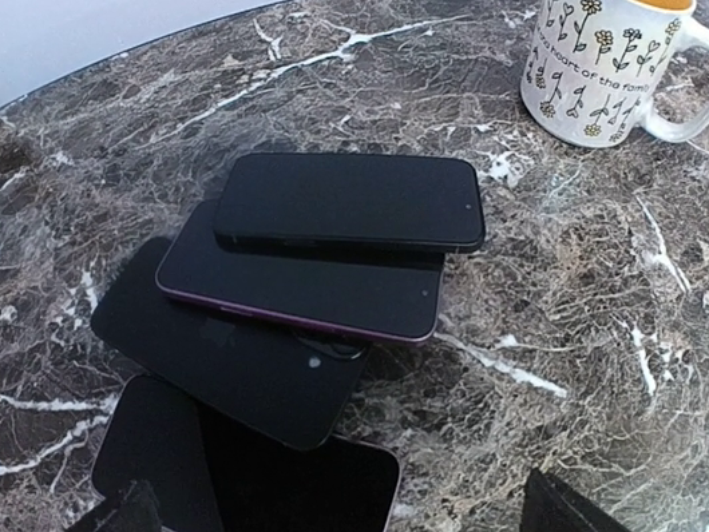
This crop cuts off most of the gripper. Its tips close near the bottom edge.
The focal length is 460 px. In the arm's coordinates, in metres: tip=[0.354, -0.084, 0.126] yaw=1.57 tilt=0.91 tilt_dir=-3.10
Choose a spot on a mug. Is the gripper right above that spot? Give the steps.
Mug: at (616, 11)
Where the gripper would land: (353, 500)
Error right in the image ≈ 0.145 m
Error up in the image ≈ 0.197 m
Image right, in the arm's axes = (cos(yaw), sin(yaw)) = (cos(1.57), sin(1.57)) = (0.001, 1.000)
Image up, in the arm's axes = (-sin(yaw), cos(yaw)) = (-1.000, 0.001)
Move = error right × image right + error up × image up = 0.145 × (0.001, 1.000) + 0.197 × (-1.000, 0.001) = (-0.197, 0.145) m
Goal = tip + move = (0.354, -0.084) + (-0.197, 0.145) = (0.157, 0.061) m
Length of the move = √((-0.197)² + 0.145²) = 0.245 m
Lined up (within 0.02 m)? 0.245 ≥ 0.02, so no
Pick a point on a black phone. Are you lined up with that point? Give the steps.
Black phone: at (331, 201)
Where the gripper would land: (353, 500)
Error right in the image ≈ -0.007 m
Error up in the image ≈ 0.152 m
Image right, in the arm's axes = (cos(yaw), sin(yaw)) = (cos(1.57), sin(1.57)) = (0.001, 1.000)
Image up, in the arm's axes = (-sin(yaw), cos(yaw)) = (-1.000, 0.001)
Move = error right × image right + error up × image up = -0.007 × (0.001, 1.000) + 0.152 × (-1.000, 0.001) = (-0.152, -0.007) m
Goal = tip + move = (0.354, -0.084) + (-0.152, -0.007) = (0.202, -0.091) m
Length of the move = √((-0.152)² + (-0.007)²) = 0.152 m
Lined up (within 0.02 m)? 0.152 ≥ 0.02, so no
